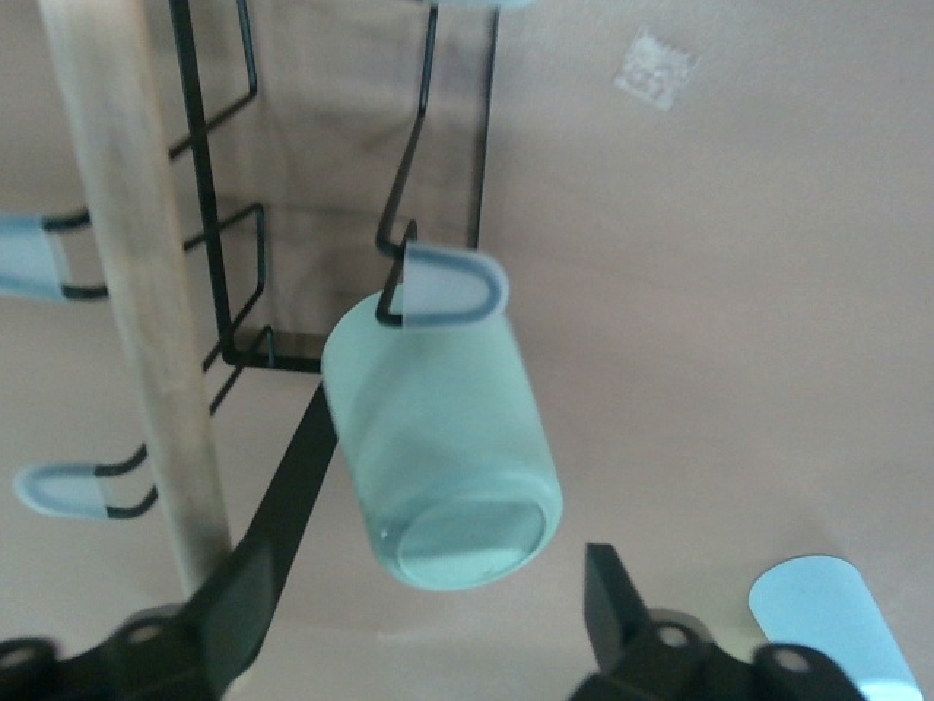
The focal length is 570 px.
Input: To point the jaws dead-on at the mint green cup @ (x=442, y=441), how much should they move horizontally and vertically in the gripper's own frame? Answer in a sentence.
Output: In the end effector's frame, pointing the fingers straight at the mint green cup @ (x=442, y=441) calls for a shift of 0.3cm to the right and 3.2cm up.
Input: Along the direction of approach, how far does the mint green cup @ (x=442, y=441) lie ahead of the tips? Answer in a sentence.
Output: The mint green cup @ (x=442, y=441) lies ahead of the gripper tips, along the gripper axis, by 1.2cm.
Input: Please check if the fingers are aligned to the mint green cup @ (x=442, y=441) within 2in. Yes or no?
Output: Yes
